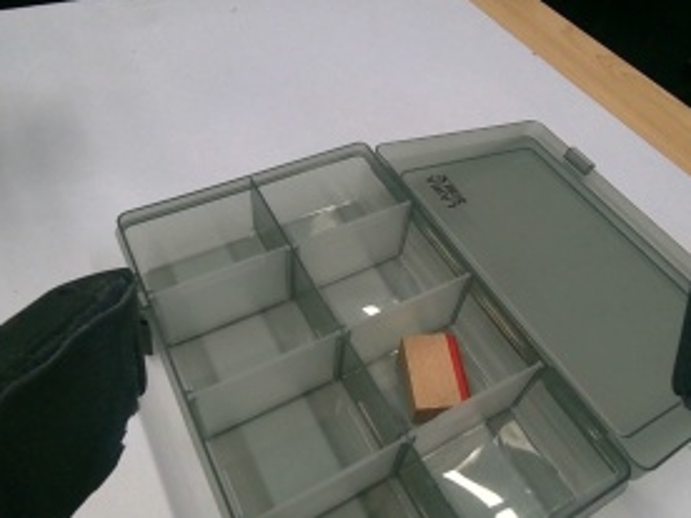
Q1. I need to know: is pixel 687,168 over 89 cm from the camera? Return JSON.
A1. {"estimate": false}

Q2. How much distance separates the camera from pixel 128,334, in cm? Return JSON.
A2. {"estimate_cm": 8.0}

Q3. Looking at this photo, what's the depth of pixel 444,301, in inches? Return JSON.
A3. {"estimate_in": 9.6}

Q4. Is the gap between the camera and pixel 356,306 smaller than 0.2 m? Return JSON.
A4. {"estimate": false}

